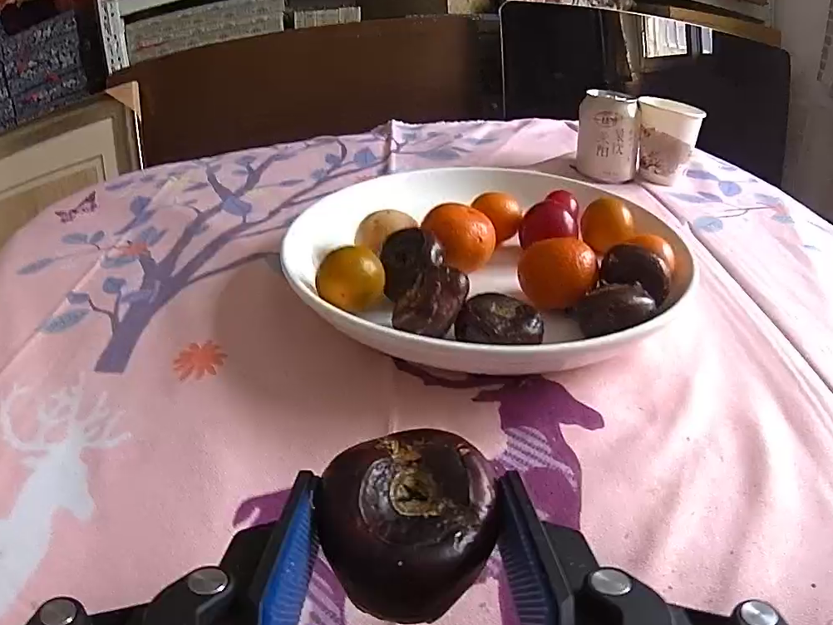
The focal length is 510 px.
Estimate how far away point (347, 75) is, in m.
1.043
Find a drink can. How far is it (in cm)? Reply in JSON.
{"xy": [608, 135], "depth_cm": 44.0}
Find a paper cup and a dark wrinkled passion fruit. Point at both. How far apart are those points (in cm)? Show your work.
Paper cup: pixel (668, 139), depth ~ 43.0 cm
Dark wrinkled passion fruit: pixel (408, 524), depth ~ 10.4 cm
Difference in the image plane ~ 36.6 cm
Depth difference = 43.0 - 10.4 = 32.6 cm
Straight-line distance = sqrt(difference in the image plane**2 + depth difference**2) = sqrt(36.6**2 + 32.6**2) = 49.0 cm
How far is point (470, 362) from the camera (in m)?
0.217
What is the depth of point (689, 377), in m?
0.243
